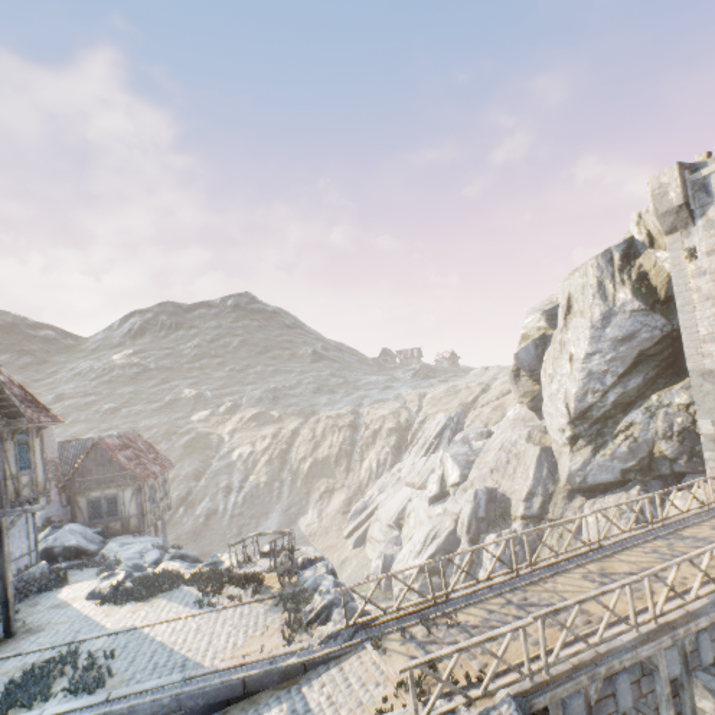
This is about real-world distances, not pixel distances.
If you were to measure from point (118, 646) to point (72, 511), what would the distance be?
17.5 metres

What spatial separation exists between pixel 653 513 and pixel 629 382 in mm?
6958

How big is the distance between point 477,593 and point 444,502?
26.2 metres

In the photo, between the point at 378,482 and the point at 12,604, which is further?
the point at 378,482

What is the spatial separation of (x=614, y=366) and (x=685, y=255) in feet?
22.6

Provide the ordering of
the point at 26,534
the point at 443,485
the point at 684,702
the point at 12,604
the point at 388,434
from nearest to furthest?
the point at 684,702 → the point at 12,604 → the point at 26,534 → the point at 443,485 → the point at 388,434

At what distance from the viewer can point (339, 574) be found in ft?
133

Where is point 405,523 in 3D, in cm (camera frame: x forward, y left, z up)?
(4069, -445, -1497)

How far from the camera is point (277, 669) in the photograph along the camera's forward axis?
11159 mm

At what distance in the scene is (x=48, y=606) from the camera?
1828 cm

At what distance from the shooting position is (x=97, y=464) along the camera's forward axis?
2868 cm

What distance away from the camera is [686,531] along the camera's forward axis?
15.1 metres

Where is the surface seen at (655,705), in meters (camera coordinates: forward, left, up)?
(9.83, -6.78, -7.93)

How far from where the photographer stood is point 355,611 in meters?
13.3

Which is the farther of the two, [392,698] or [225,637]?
[225,637]

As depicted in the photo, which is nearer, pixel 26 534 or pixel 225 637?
pixel 225 637

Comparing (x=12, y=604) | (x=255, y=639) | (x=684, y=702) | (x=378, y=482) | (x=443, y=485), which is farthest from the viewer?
(x=378, y=482)

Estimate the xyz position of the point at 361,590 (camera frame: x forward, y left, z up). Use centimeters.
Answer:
(3684, -41, -1886)

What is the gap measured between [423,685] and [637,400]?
69.3 ft

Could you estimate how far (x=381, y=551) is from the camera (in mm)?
39674

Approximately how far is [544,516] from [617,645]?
2107cm

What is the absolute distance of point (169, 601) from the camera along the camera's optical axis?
16.7 meters

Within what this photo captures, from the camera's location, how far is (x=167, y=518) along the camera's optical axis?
53.4 meters
